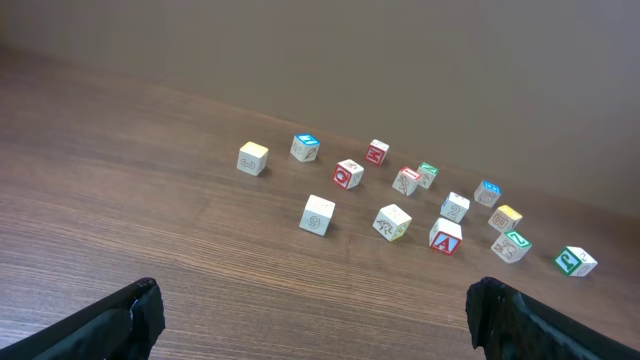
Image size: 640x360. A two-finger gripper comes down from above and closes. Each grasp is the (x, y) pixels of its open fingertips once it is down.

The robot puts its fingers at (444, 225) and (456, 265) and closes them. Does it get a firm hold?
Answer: Yes

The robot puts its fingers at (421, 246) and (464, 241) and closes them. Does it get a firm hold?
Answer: Yes

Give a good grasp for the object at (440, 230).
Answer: [[421, 233], [460, 248]]

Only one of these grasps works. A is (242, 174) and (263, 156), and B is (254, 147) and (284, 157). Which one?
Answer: A

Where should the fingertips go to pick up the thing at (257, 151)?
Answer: [[236, 158], [268, 170]]

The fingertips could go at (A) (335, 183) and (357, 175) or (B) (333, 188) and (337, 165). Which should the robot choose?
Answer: A

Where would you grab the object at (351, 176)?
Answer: [[326, 183], [366, 177]]

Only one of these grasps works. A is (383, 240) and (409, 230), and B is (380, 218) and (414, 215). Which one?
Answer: A

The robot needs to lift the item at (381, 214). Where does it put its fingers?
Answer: [[372, 209], [407, 249]]

